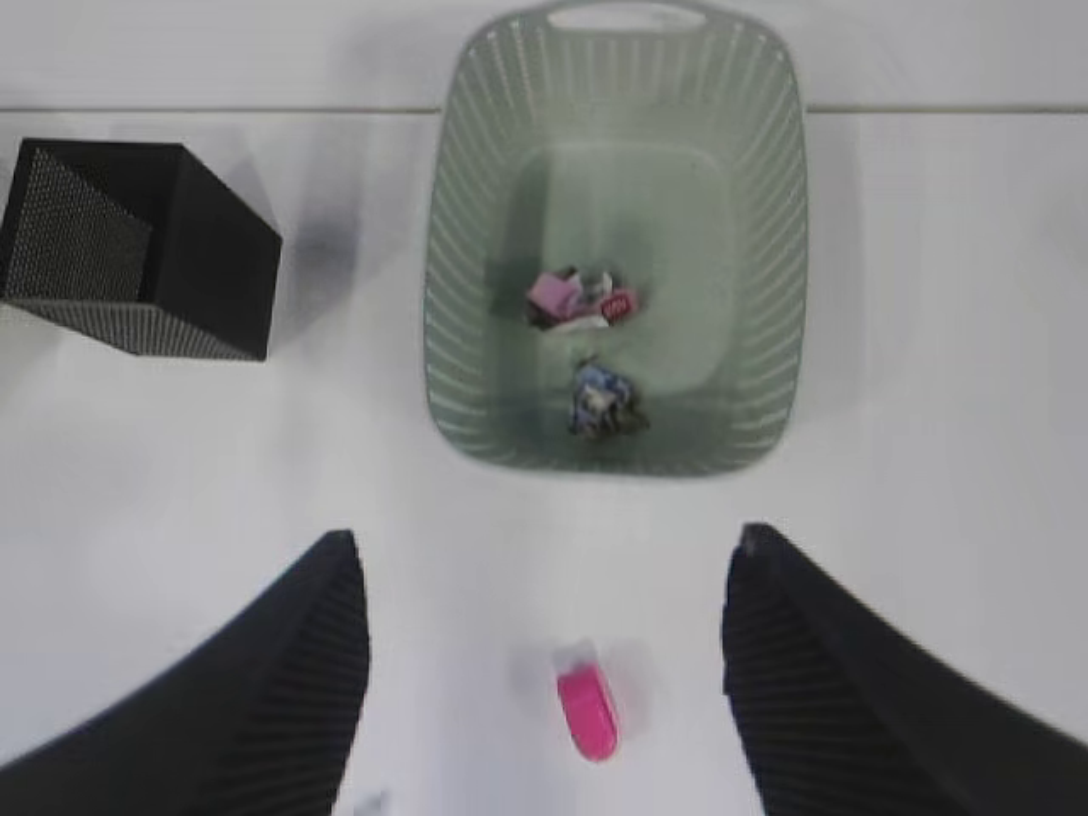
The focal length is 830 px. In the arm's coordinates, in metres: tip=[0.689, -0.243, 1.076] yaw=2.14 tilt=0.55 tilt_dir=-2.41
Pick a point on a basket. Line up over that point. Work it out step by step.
Basket: at (485, 255)
Going straight down, the gripper lands at: (588, 491)
Error right in the image ≈ -0.051 m
Error up in the image ≈ 0.122 m
Image right, in the arm's axes = (cos(yaw), sin(yaw)) = (cos(2.14), sin(2.14)) = (-0.539, 0.842)
Image up, in the arm's axes = (-sin(yaw), cos(yaw)) = (-0.842, -0.539)
Move = error right * image right + error up * image up = -0.051 * (-0.539, 0.842) + 0.122 * (-0.842, -0.539) = (-0.075, -0.109) m
Goal = tip + move = (0.689, -0.243) + (-0.075, -0.109) = (0.614, -0.352) m
Distance to move = sqrt((-0.075)^2 + (-0.109)^2) = 0.132 m
Lined up already (within 0.02 m)? 0.132 >= 0.02, so no
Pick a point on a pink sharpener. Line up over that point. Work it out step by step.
Pink sharpener: at (589, 708)
Going straight down, the gripper lands at: (588, 491)
Error right in the image ≈ -0.001 m
Error up in the image ≈ -0.090 m
Image right, in the arm's axes = (cos(yaw), sin(yaw)) = (cos(2.14), sin(2.14)) = (-0.539, 0.842)
Image up, in the arm's axes = (-sin(yaw), cos(yaw)) = (-0.842, -0.539)
Move = error right * image right + error up * image up = -0.001 * (-0.539, 0.842) + (-0.090) * (-0.842, -0.539) = (0.076, 0.048) m
Goal = tip + move = (0.689, -0.243) + (0.076, 0.048) = (0.765, -0.195) m
Distance to move = sqrt(0.076^2 + 0.048^2) = 0.090 m
Lined up already (within 0.02 m)? 0.090 >= 0.02, so no
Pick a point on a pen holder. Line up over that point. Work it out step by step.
Pen holder: at (136, 247)
Going straight down, the gripper lands at: (588, 491)
Error right in the image ≈ -0.231 m
Error up in the image ≈ 0.129 m
Image right, in the arm's axes = (cos(yaw), sin(yaw)) = (cos(2.14), sin(2.14)) = (-0.539, 0.842)
Image up, in the arm's axes = (-sin(yaw), cos(yaw)) = (-0.842, -0.539)
Move = error right * image right + error up * image up = -0.231 * (-0.539, 0.842) + 0.129 * (-0.842, -0.539) = (0.016, -0.264) m
Goal = tip + move = (0.689, -0.243) + (0.016, -0.264) = (0.705, -0.507) m
Distance to move = sqrt(0.016^2 + (-0.264)^2) = 0.264 m
Lined up already (within 0.02 m)? 0.264 >= 0.02, so no
